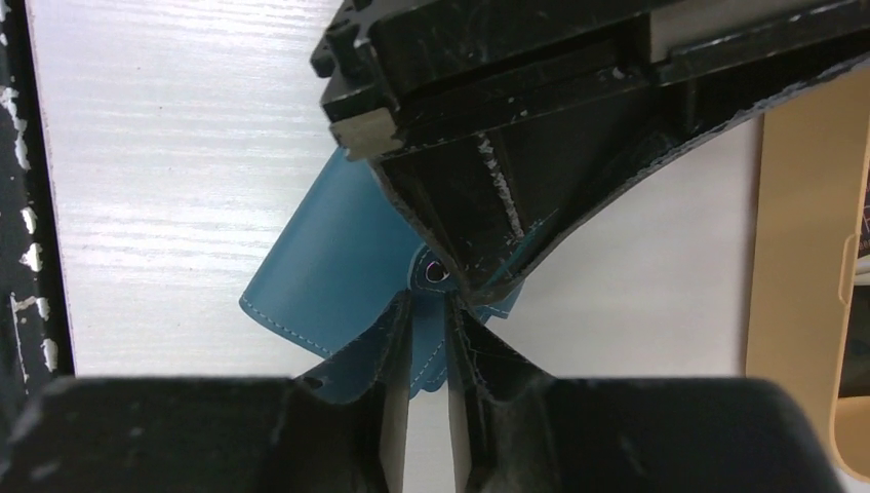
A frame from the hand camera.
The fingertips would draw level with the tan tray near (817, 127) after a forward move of 4.7 cm.
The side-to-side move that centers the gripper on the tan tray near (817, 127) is 13.5 cm right.
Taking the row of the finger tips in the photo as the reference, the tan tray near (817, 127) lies above it.
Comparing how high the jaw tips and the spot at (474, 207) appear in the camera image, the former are lower.
